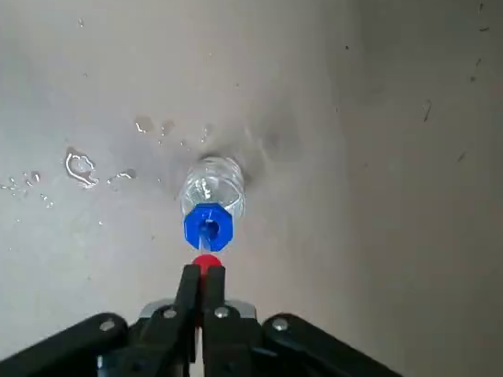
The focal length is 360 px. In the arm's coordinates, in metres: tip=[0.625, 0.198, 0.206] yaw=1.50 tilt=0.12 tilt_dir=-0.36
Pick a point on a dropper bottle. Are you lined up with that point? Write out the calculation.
Dropper bottle: at (211, 199)
Where the gripper would land: (220, 191)
Error right in the image ≈ -0.008 m
Error up in the image ≈ -0.004 m
Image right, in the arm's axes = (cos(yaw), sin(yaw)) = (cos(1.50), sin(1.50)) = (0.071, 0.997)
Image up, in the arm's axes = (-sin(yaw), cos(yaw)) = (-0.997, 0.071)
Move = error right * image right + error up * image up = -0.008 * (0.071, 0.997) + (-0.004) * (-0.997, 0.071) = (0.003, -0.008) m
Target = tip + move = (0.625, 0.198) + (0.003, -0.008) = (0.628, 0.190) m
Distance to move = sqrt(0.003^2 + (-0.008)^2) = 0.009 m
Lined up (within 0.02 m)? 0.009 < 0.02, so yes
